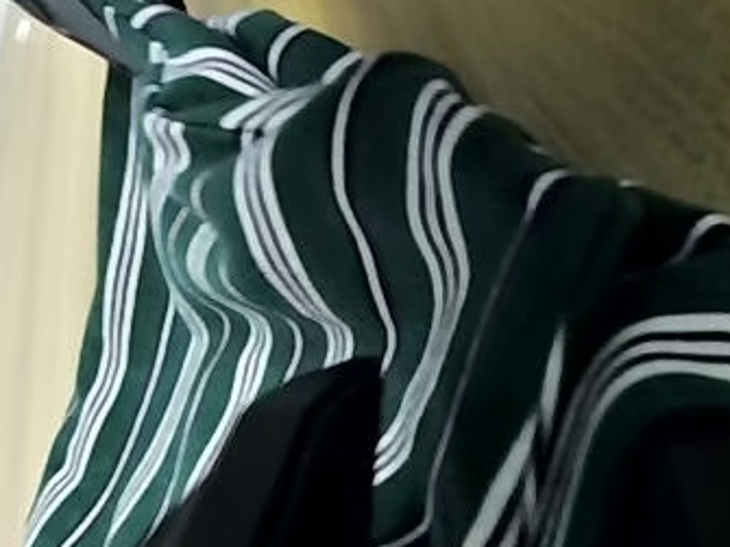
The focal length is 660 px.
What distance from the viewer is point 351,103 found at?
134 millimetres

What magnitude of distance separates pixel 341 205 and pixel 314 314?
0.079 ft

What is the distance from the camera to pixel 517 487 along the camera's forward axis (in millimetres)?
80

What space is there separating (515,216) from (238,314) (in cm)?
9.5

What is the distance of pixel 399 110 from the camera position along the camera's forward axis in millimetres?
127

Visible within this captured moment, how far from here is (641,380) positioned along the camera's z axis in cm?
7.2

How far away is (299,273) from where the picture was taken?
0.142 meters

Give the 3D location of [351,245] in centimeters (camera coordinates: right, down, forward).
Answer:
(-0.2, -0.5, 12.9)

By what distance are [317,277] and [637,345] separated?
0.076 m

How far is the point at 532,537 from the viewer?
0.252 feet

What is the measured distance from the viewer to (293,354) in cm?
14.8

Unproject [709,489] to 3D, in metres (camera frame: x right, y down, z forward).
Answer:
(0.033, 0.021, 0.059)

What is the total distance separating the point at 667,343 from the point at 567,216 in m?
0.021

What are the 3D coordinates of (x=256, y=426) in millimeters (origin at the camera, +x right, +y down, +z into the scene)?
(-12, 17, 73)

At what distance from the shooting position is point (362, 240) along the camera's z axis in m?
0.127

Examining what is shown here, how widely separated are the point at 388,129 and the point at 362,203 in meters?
0.014

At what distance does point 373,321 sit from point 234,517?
6.6cm

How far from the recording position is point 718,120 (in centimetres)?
9.4
